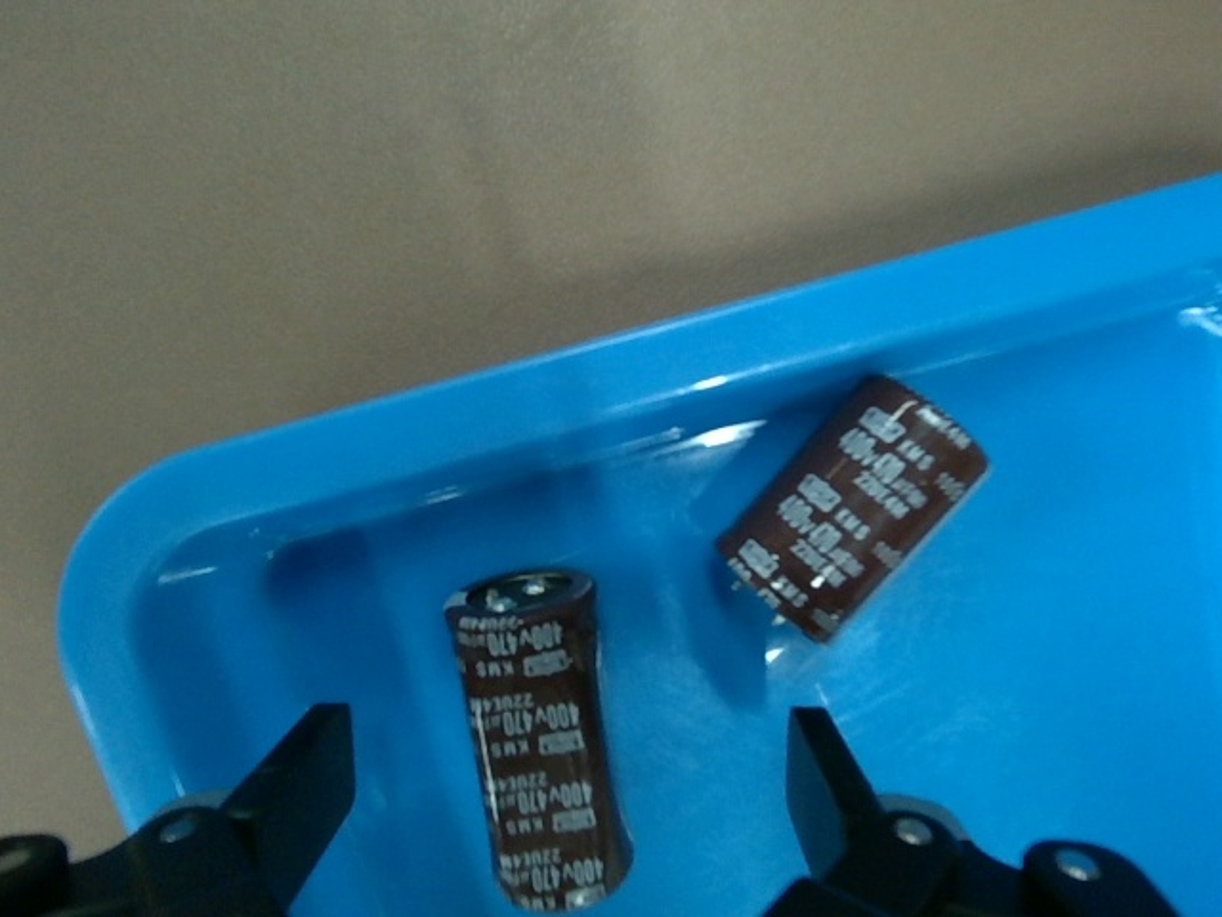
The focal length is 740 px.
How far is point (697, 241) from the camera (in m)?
0.152
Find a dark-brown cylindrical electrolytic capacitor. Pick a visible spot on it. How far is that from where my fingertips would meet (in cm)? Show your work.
Where the fingertips would meet: at (570, 746), depth ~ 16.4 cm
Dark-brown cylindrical electrolytic capacitor: at (520, 625), depth ~ 13.0 cm
Forward = object depth - fingertip depth = 13.0 - 16.4 = -3.4 cm
Right of the fingertips ~ -0.7 cm
Down from the fingertips ~ -3.4 cm
Straight-line distance = sqrt(forward**2 + right**2 + down**2) = sqrt((-3.4)**2 + (-0.7)**2 + (-3.4)**2) = 4.9 cm
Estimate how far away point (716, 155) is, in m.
0.149
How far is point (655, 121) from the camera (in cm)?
14.7
